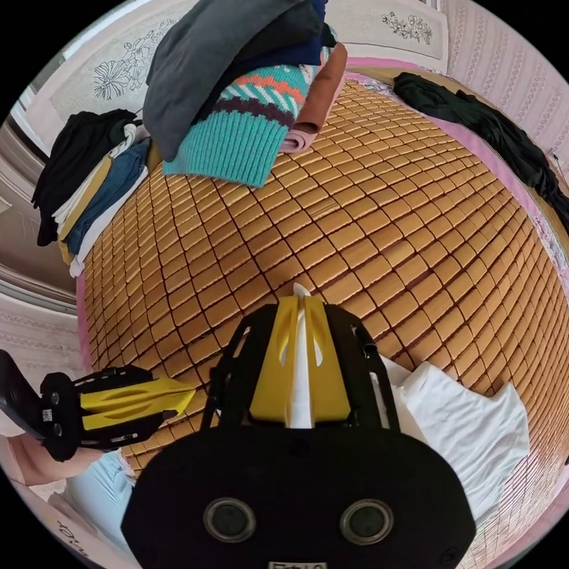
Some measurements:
the point at (163, 261) z-depth: 23.5 cm.
the point at (387, 258) z-depth: 17.7 cm.
the point at (162, 198) z-depth: 28.4 cm.
the point at (409, 278) z-depth: 16.7 cm.
the point at (436, 419) z-depth: 11.9 cm.
the point at (459, 338) z-depth: 13.7 cm.
